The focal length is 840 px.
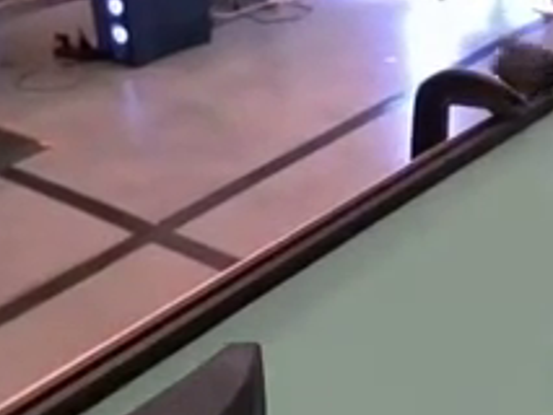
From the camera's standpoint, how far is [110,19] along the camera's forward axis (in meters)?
3.253

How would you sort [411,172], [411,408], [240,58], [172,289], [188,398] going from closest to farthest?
1. [188,398]
2. [411,408]
3. [411,172]
4. [172,289]
5. [240,58]

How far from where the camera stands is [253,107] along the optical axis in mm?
2850

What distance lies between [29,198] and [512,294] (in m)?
2.008

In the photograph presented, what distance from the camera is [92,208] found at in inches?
88.68

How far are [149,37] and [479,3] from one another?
1528 mm

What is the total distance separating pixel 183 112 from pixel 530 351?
2452mm

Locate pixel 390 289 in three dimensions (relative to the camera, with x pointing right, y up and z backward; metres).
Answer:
(0.071, -0.050, -0.510)

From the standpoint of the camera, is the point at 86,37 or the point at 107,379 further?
the point at 86,37

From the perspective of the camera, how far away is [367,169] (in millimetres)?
2384

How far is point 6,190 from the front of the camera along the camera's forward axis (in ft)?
7.846

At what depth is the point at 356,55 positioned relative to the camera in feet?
10.739

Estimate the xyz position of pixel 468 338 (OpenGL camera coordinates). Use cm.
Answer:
(10.8, -7.4, -46.3)

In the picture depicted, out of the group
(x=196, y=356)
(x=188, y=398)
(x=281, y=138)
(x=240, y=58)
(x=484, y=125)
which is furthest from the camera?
(x=240, y=58)

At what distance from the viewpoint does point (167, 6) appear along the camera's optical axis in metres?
3.310

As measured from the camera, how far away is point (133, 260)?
2.007m

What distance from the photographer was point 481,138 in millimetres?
670

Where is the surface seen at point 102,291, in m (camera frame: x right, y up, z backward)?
(-0.382, -0.189, -1.901)

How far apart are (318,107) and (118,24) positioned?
2.970ft

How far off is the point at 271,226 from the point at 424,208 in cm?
152.3

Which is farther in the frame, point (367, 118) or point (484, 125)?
point (367, 118)

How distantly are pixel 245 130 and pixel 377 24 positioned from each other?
120.6cm
